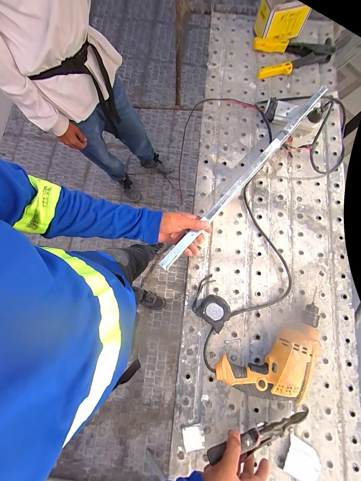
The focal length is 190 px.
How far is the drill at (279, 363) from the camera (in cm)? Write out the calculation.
Edge pixels: (215, 363), (315, 363)
Actual size parallel to the image plane ≈ 21.5 cm
Size in the image = 315 − 215 = 100 px
Depth = focal length × actual size / size in the image = 190 × 21.5 / 100 = 40.9 cm
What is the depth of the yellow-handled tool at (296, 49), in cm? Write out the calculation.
Edge pixels: (253, 50), (331, 38)
Actual size parallel to the image plane ≈ 24.4 cm
Size in the image = √((331 − 253)² + (50 − 38)²) = 79 px
Depth = focal length × actual size / size in the image = 190 × 24.4 / 79 = 58.7 cm
